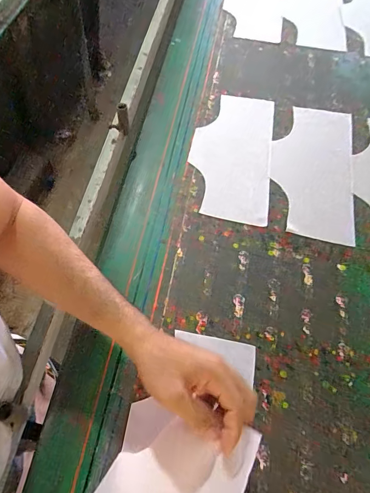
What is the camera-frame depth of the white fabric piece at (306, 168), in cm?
61.6
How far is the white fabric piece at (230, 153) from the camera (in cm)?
63.5
